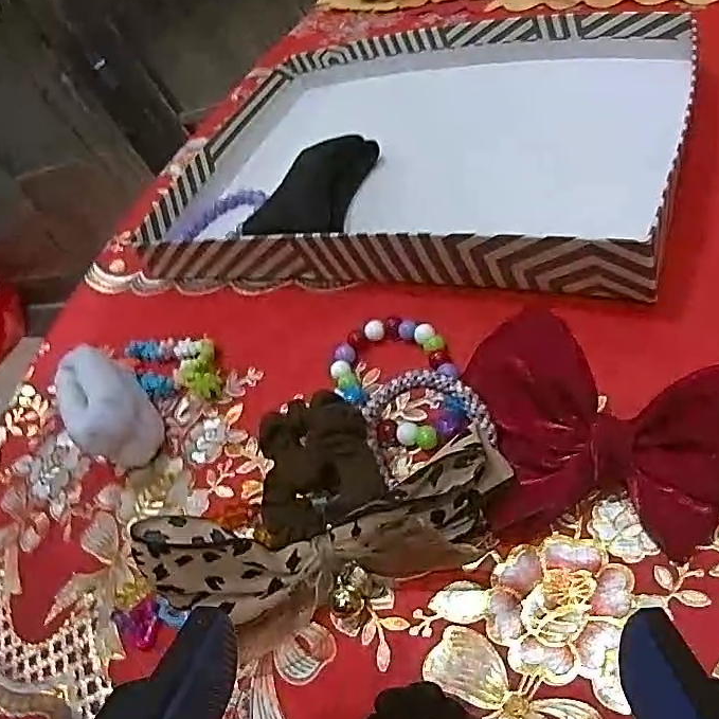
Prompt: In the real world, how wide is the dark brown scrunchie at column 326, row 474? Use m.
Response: 0.046 metres

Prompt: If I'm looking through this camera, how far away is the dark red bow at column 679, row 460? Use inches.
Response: 8.2 inches

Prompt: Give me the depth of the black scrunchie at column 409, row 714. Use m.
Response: 0.211 metres

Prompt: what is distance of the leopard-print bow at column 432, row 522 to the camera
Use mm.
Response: 223 millimetres

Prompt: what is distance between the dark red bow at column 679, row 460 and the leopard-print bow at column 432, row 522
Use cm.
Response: 8.7 centimetres

